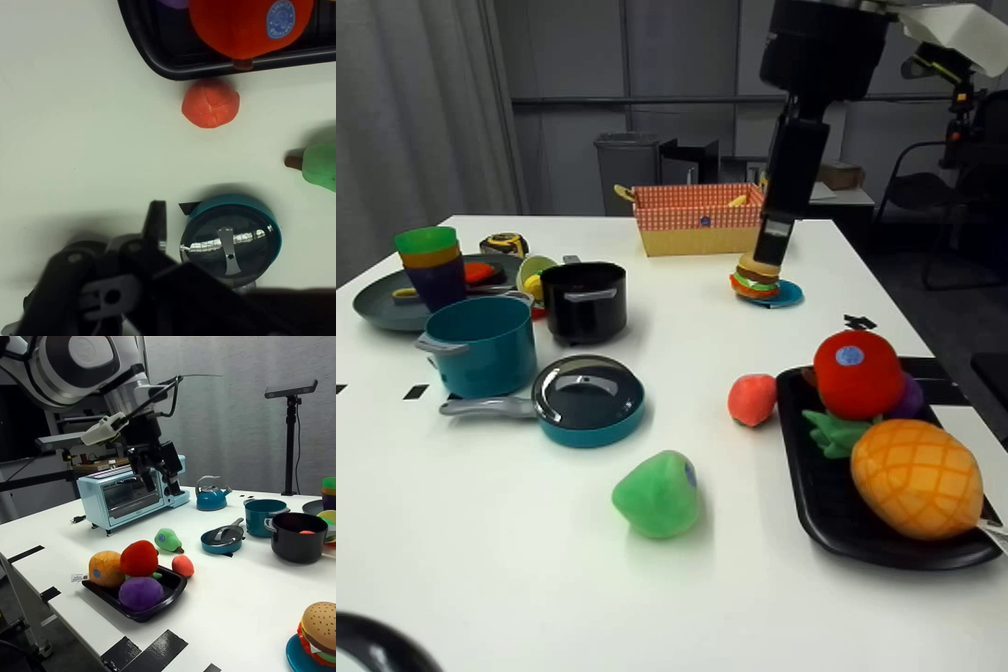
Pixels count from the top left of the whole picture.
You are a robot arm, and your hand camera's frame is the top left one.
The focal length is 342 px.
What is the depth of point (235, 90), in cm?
33.6
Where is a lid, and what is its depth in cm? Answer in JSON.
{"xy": [229, 242], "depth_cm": 38.2}
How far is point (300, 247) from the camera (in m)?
0.429
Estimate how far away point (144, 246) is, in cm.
11.6
